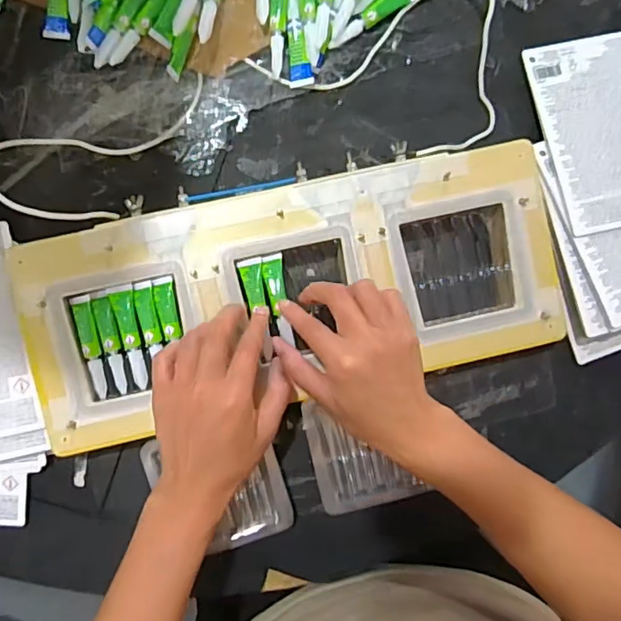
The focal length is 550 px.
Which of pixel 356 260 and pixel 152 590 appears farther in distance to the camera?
pixel 356 260

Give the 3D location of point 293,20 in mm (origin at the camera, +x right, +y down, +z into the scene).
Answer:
(-14, -236, 449)

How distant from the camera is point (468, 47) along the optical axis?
475mm

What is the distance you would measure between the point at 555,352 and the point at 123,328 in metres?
0.377

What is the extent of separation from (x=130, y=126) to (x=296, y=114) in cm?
13.9

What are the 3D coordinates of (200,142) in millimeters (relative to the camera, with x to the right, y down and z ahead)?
(-92, -140, 457)

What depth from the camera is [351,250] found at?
439mm

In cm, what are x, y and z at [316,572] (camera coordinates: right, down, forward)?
(0.6, 24.6, 51.0)

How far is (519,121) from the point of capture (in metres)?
0.479

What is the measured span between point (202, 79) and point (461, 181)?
22.8cm

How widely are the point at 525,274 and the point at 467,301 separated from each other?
0.051 metres

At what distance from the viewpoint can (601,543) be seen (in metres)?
0.354

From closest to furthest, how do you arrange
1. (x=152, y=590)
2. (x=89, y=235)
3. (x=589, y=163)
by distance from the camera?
(x=152, y=590) < (x=89, y=235) < (x=589, y=163)

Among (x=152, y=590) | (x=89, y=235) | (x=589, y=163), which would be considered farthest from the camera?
(x=589, y=163)

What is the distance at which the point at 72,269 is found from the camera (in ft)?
1.376

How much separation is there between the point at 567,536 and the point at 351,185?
11.63 inches

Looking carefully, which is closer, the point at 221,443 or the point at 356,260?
the point at 221,443

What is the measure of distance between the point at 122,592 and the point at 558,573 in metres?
0.292

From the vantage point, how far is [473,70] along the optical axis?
474 millimetres

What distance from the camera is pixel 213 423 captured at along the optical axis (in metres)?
0.366

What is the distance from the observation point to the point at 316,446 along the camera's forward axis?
1.516 ft

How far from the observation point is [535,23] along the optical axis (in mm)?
481

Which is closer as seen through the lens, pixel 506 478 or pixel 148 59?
pixel 506 478
